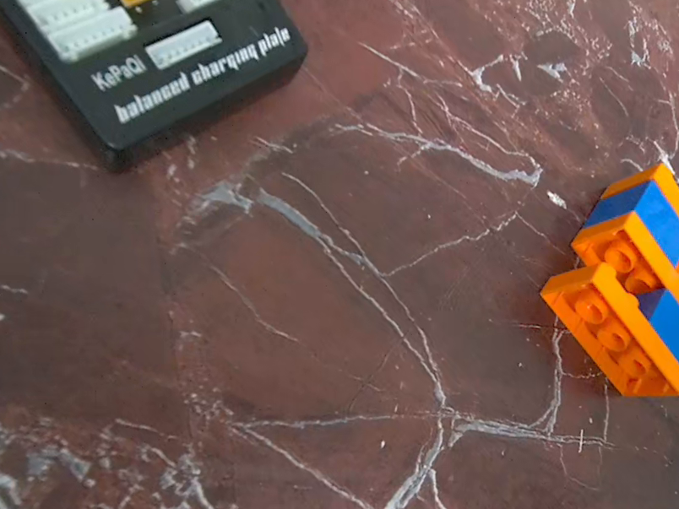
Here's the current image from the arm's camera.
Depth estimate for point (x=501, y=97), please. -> 24.0 cm
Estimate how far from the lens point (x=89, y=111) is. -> 16.4 cm
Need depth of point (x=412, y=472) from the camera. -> 19.1 cm
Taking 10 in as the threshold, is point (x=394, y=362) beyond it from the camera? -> no
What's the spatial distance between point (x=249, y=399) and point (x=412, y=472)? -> 6.1 cm
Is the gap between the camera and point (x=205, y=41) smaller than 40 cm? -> yes
